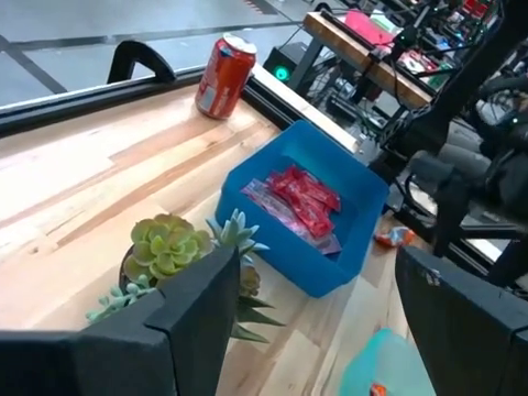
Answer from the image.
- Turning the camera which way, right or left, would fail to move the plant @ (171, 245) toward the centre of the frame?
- Right
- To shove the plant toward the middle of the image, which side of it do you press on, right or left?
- Left
